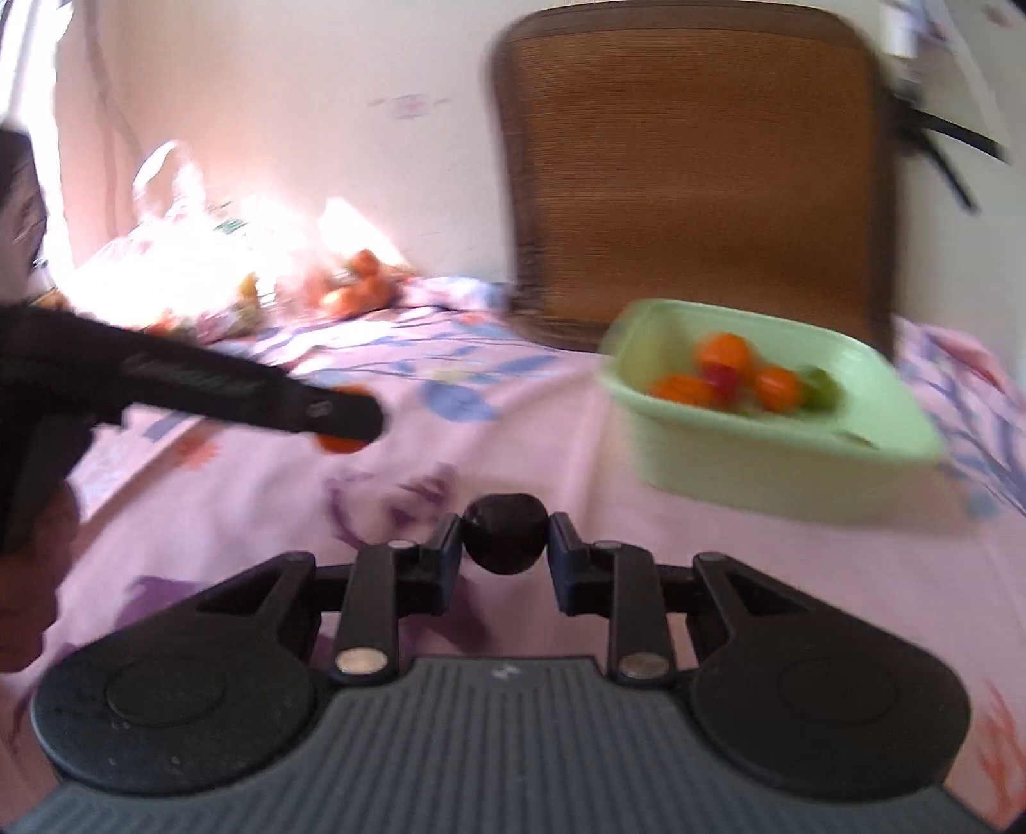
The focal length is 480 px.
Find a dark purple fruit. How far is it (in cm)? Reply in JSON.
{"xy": [506, 531], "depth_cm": 14.0}
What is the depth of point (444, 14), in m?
0.35
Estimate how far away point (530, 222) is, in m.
0.44
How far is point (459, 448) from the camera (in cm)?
25.1
